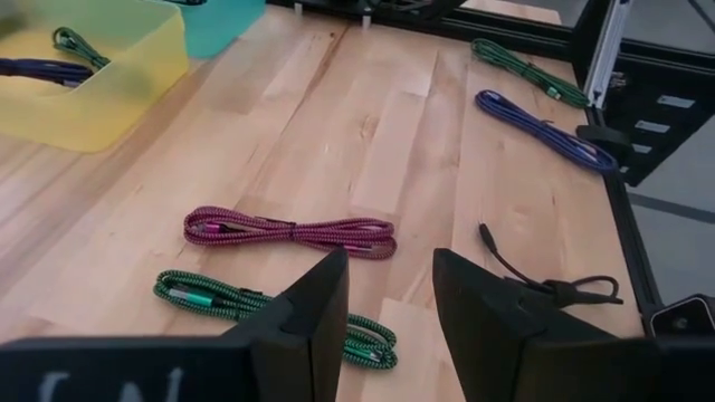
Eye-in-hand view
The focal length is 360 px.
Is the teal-blue bin @ (217, 20) to the left of the parallel jaws?
1: No
2: Yes

2

In the image, should the yellow bin @ (75, 118) move up or down to reach the teal-blue bin @ (217, 20)?
1: up
2: down

1

Must the yellow bin @ (75, 118) travel right to line up horizontally with the gripper, which stays where it is?
1: No
2: Yes

2

